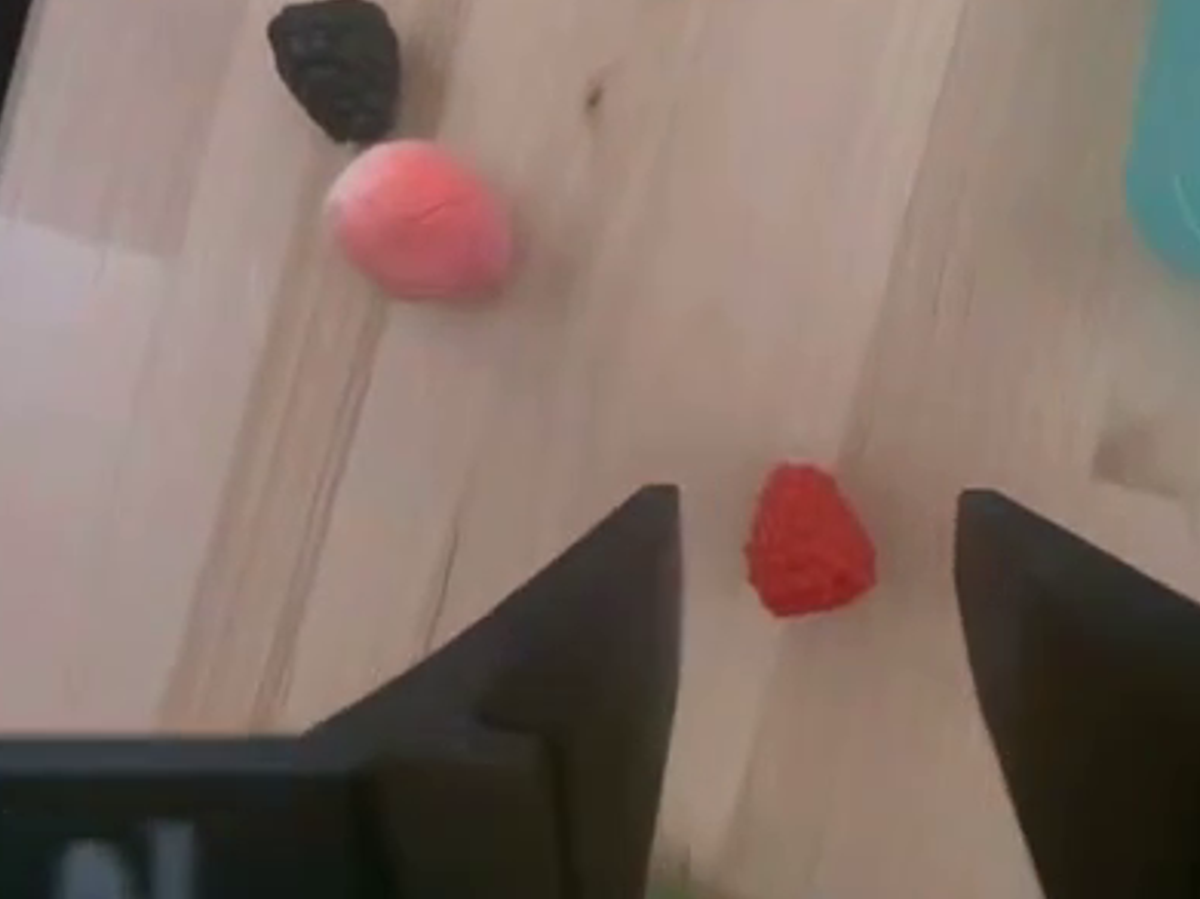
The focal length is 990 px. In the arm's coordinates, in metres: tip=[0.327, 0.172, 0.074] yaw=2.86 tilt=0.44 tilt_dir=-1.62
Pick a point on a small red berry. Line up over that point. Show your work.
Small red berry: at (808, 541)
Going straight down, the gripper lands at: (838, 506)
Gap right in the image ≈ -0.005 m
Gap up in the image ≈ -0.007 m
Image right, in the arm's axes = (cos(yaw), sin(yaw)) = (cos(2.86), sin(2.86)) = (-0.961, 0.278)
Image up, in the arm's axes = (-sin(yaw), cos(yaw)) = (-0.278, -0.961)
Move = gap right × image right + gap up × image up = -0.005 × (-0.961, 0.278) + (-0.007) × (-0.278, -0.961) = (0.007, 0.005) m
Goal = tip + move = (0.327, 0.172) + (0.007, 0.005) = (0.334, 0.177) m
Distance to move = √(0.007² + 0.005²) = 0.009 m
Lined up before the move (within 0.02 m)? 0.009 < 0.02, so yes
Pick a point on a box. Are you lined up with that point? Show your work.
Box: at (1198, 200)
Going straight down, the gripper lands at: (838, 506)
Gap right in the image ≈ 0.068 m
Gap up in the image ≈ 0.056 m
Image right, in the arm's axes = (cos(yaw), sin(yaw)) = (cos(2.86), sin(2.86)) = (-0.961, 0.278)
Image up, in the arm's axes = (-sin(yaw), cos(yaw)) = (-0.278, -0.961)
Move = gap right × image right + gap up × image up = 0.068 × (-0.961, 0.278) + 0.056 × (-0.278, -0.961) = (-0.081, -0.035) m
Goal = tip + move = (0.327, 0.172) + (-0.081, -0.035) = (0.246, 0.137) m
Distance to move = √((-0.081)² + (-0.035)²) = 0.088 m
Lined up (within 0.02 m)? 0.088 ≥ 0.02, so no
